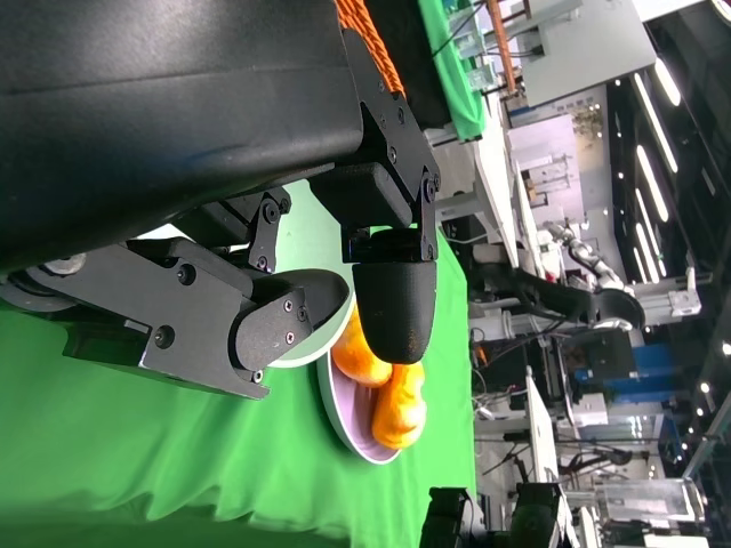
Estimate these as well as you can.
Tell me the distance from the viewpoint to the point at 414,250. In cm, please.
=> 13.0
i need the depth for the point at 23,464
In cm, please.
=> 19.8
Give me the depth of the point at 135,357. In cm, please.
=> 7.5
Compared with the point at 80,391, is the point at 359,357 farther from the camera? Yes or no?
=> Yes.
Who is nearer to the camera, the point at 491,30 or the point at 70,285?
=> point at 70,285
